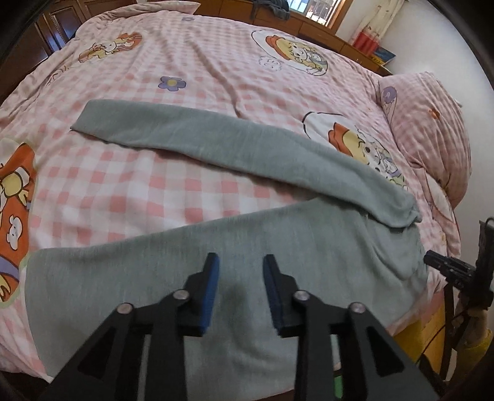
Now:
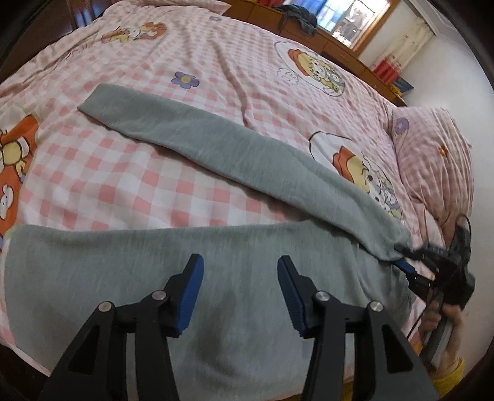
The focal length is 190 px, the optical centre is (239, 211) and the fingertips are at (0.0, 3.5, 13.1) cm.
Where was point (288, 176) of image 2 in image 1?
[290, 159]
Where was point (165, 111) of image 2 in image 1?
[159, 116]
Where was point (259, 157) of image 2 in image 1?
[259, 145]
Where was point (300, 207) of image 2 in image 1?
[306, 187]
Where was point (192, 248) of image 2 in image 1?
[211, 241]
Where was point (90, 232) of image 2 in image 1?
[107, 244]
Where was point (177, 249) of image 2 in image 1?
[197, 244]
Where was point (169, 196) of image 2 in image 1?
[179, 195]
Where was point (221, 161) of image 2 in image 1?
[223, 155]
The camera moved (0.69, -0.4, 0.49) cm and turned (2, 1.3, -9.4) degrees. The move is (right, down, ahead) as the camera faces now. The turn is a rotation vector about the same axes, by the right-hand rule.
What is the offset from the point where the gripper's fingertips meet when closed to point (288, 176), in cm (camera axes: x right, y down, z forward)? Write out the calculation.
Match in image 1: (290, 159)
Lens distortion: small
With the camera's turn undone = (290, 159) rotated by (-2, -1.3, 9.4) degrees = (292, 175)
Parallax in x = 292 − 288 = 4 px, too small to triangulate
Depth ≈ 21.8 cm
Right of the camera ≈ 5.9 cm
Down from the camera ≈ -4.1 cm
Offset = (right, down, depth) − fingertips = (5.9, -4.1, 21.8) − (0.0, 3.5, 13.1) = (5.9, -7.6, 8.7) cm
Between the fingers? no
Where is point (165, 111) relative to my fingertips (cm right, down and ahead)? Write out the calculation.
Match in image 1: (159, 116)
Lens distortion: too large to triangulate
Depth ≈ 20.6 cm
Right of the camera ≈ -9.5 cm
Down from the camera ≈ -12.8 cm
Offset = (right, down, depth) − fingertips = (-9.5, -12.8, 20.6) − (0.0, 3.5, 13.1) = (-9.5, -16.3, 7.5) cm
Between the fingers? no
